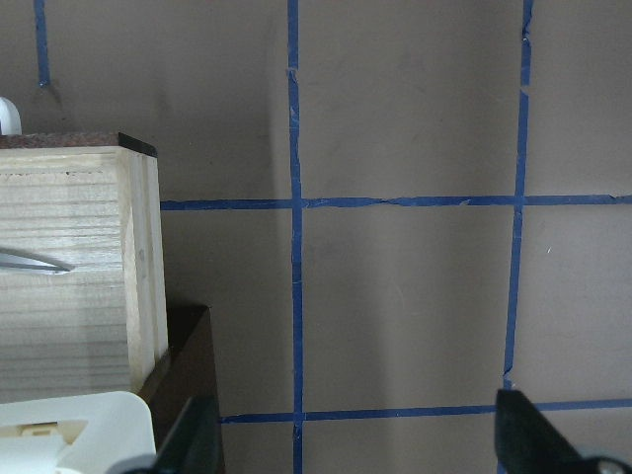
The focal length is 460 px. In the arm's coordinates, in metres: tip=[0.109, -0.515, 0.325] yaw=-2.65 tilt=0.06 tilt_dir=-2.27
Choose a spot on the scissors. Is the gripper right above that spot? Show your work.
Scissors: pixel (14, 262)
Where the gripper would land: (313, 263)
Gap right in the picture: about -0.237 m
Gap up in the picture: about 0.026 m
Picture right, in the arm's axes = (cos(yaw), sin(yaw)) = (cos(-2.65), sin(-2.65)) = (-0.882, -0.472)
Picture up, in the arm's axes = (-sin(yaw), cos(yaw)) = (0.472, -0.882)
Move = gap right * picture right + gap up * picture up = -0.237 * (-0.882, -0.472) + 0.026 * (0.472, -0.882) = (0.221, 0.089) m
Goal = tip + move = (0.109, -0.515) + (0.221, 0.089) = (0.330, -0.426) m
Distance to move = sqrt(0.221^2 + 0.089^2) = 0.238 m
Lined up (within 0.02 m)? 0.238 >= 0.02, so no
